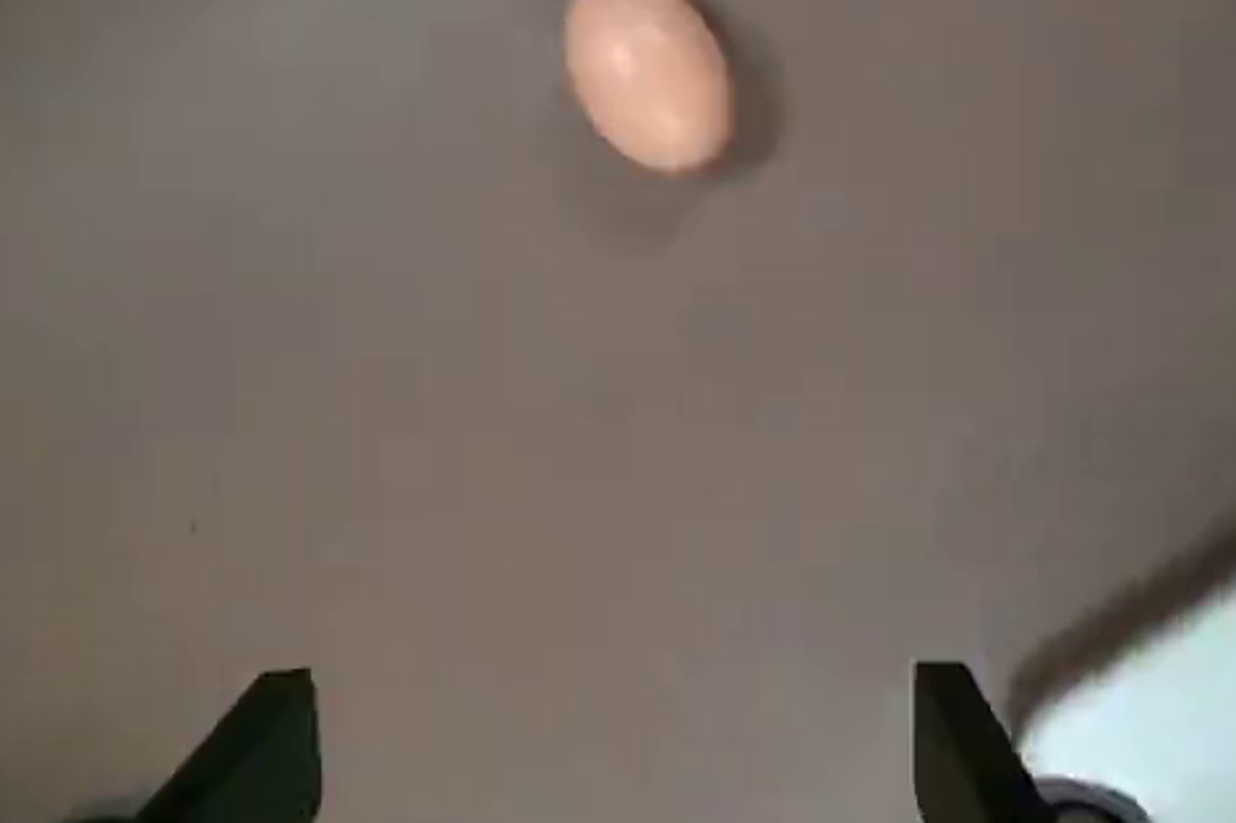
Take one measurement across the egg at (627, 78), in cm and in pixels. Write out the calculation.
Real span ≈ 4.1 cm
Endpoints: (578, 99), (716, 43)
Apparent span = √((716 - 578)² + (99 - 43)²) = 149 px
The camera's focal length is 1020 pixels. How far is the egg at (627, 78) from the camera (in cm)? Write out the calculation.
Distance = focal length × real span / apparent span = 1020 × 4.1 / 149 = 28.1 cm
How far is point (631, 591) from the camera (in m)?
0.350
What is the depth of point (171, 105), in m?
0.323
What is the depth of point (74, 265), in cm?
33.8
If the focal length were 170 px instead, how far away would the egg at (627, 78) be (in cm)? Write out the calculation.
Distance = focal length × real span / apparent span = 170 × 4.1 / 149 = 4.7 cm
